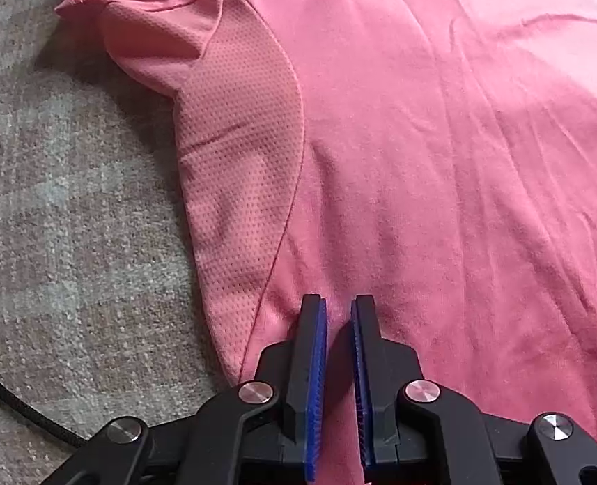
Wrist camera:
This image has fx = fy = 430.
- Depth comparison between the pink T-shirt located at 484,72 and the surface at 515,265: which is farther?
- the pink T-shirt located at 484,72
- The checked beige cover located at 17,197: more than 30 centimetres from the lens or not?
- nope
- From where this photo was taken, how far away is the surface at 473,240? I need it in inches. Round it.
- 5 inches
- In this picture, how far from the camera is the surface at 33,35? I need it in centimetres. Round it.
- 17 centimetres
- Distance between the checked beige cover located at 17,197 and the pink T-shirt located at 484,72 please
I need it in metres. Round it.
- 0.20 metres
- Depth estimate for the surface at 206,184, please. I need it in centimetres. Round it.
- 14 centimetres
